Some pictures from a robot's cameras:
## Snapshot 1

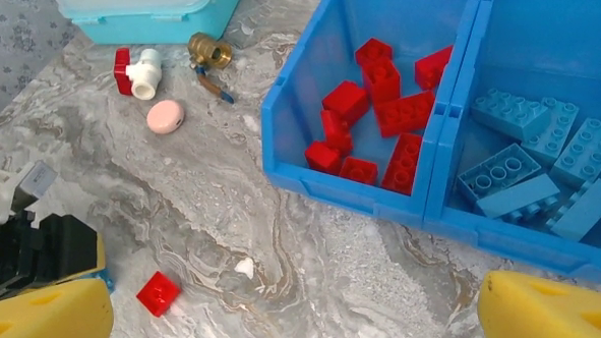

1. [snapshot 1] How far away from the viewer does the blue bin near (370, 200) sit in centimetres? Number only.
34.1
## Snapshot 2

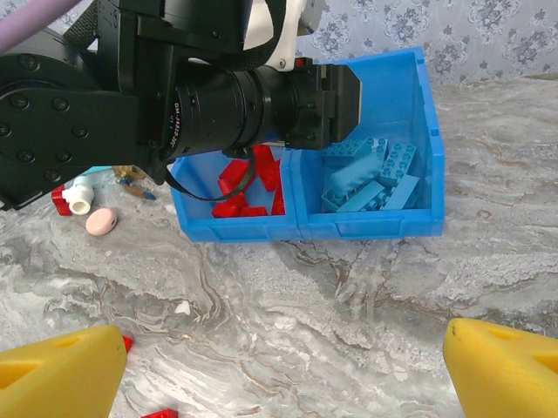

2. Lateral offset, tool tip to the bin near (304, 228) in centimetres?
right: 2.8
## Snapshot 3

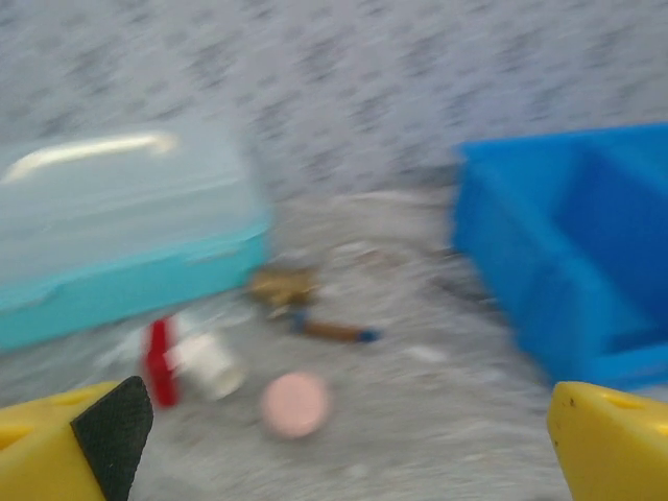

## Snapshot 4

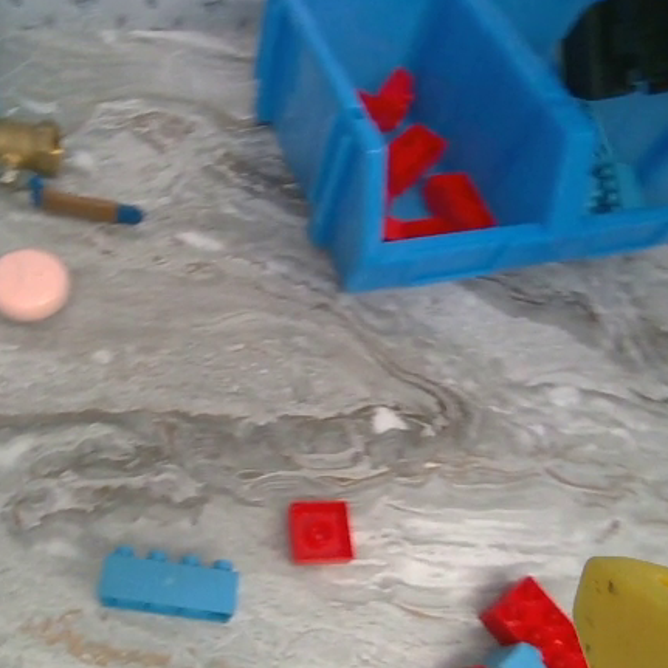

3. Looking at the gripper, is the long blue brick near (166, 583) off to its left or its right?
left
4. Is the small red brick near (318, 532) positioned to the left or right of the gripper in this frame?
right
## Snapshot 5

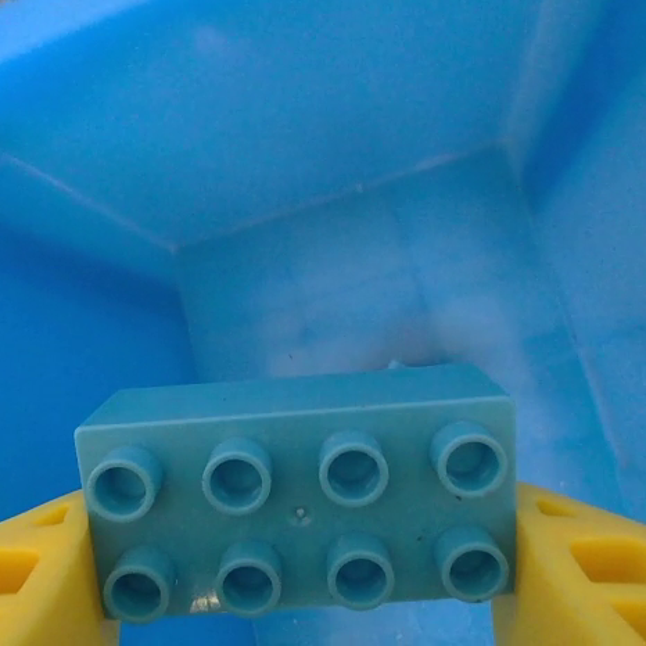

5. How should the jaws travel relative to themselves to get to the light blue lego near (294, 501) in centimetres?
left: 0.1, up: 1.5, back: 1.2
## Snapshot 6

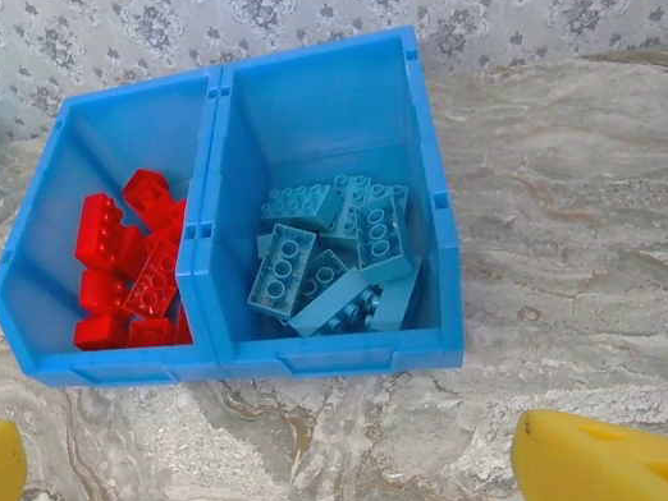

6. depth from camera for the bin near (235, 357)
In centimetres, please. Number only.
32.3
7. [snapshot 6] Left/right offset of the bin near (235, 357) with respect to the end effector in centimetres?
left: 1.8
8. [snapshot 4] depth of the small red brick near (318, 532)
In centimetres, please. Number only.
32.4
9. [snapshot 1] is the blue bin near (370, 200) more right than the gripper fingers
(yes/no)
Yes
